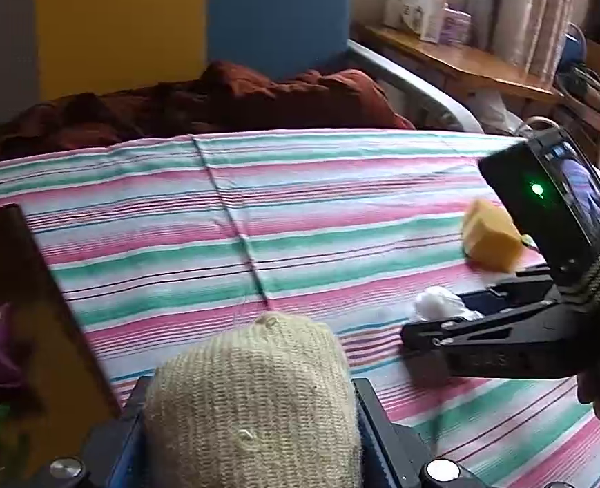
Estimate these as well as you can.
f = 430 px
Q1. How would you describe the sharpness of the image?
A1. Somewhat soft and slightly blurred

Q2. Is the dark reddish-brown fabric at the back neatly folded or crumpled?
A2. The dark reddish-brown fabric is crumpled.

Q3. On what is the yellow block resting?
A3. On the striped cloth

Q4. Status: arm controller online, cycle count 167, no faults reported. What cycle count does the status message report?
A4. 167

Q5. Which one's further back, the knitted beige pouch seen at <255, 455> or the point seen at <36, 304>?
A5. My answer is the point seen at <36, 304>.

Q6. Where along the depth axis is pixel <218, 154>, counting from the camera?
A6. Approximately 0.437 metres.

